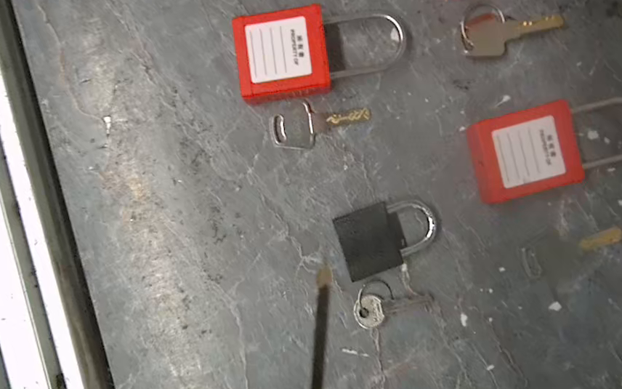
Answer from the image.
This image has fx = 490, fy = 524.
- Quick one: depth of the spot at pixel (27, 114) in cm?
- 27.0 cm
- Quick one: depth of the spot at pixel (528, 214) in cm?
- 25.8 cm
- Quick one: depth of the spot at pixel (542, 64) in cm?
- 25.9 cm
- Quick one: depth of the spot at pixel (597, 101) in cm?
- 25.6 cm
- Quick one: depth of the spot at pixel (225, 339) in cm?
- 26.1 cm
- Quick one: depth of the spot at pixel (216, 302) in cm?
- 26.2 cm
